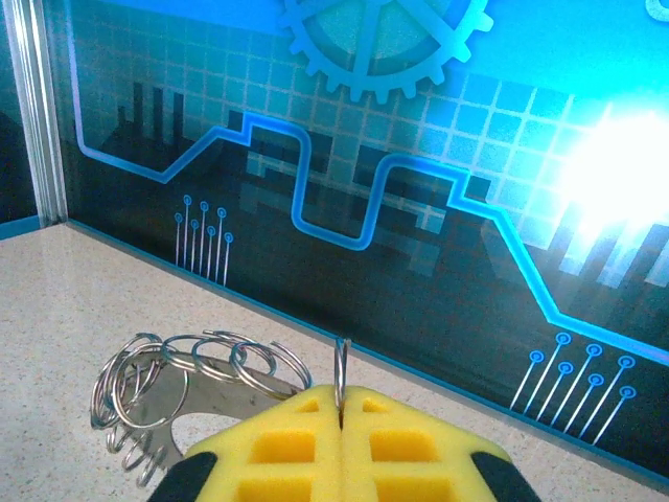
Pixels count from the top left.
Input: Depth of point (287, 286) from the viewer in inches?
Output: 26.5
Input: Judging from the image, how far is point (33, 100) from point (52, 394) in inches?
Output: 22.1
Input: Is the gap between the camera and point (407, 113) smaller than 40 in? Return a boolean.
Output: true
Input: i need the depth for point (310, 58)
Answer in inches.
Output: 21.0
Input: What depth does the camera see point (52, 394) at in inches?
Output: 17.9
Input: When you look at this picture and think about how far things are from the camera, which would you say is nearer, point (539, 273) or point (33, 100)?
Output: point (539, 273)
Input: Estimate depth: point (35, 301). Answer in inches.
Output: 23.1
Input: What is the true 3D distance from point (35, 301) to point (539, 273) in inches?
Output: 27.4
